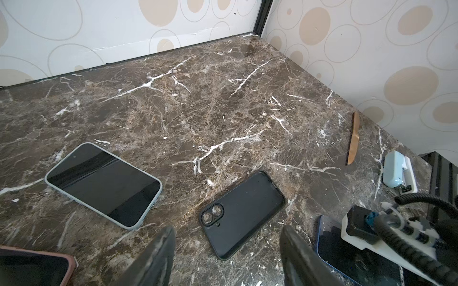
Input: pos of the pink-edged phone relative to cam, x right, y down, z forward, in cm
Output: (-20.3, 13.2, 18.3)
